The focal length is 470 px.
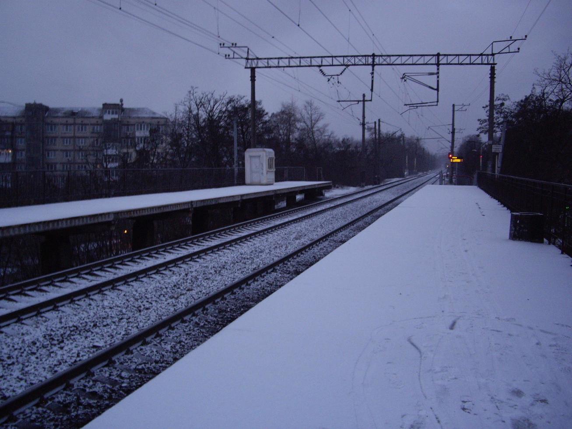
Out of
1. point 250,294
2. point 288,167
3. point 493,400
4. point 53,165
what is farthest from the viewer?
point 53,165

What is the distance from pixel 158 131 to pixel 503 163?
1067 inches

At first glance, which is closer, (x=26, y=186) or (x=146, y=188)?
(x=26, y=186)

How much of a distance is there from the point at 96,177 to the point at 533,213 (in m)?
13.3

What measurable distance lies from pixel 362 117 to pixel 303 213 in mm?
25567

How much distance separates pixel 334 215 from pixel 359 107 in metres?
35.8

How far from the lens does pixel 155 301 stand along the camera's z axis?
6875 millimetres

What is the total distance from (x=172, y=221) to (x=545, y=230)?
20576mm

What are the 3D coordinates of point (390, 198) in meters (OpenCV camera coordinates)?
(6.42, -0.98, 28.94)

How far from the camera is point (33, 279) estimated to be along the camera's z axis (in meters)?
7.66

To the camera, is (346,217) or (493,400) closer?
(493,400)

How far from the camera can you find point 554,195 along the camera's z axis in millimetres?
10812

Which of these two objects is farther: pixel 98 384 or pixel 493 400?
pixel 98 384

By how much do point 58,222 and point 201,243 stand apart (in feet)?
11.4

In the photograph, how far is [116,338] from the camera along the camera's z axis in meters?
5.45

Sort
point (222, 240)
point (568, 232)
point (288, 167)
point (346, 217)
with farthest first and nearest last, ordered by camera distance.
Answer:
point (288, 167) > point (346, 217) > point (222, 240) > point (568, 232)

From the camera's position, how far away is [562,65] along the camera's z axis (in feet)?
101

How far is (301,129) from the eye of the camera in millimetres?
65938

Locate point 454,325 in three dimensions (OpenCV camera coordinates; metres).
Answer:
(1.87, 1.23, 5.23)

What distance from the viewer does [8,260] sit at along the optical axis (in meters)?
14.9

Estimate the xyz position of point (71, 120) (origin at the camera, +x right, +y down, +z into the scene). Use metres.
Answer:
(-26.68, -11.76, 58.78)

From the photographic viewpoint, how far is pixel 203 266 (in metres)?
9.16

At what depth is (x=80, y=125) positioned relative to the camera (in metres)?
61.6
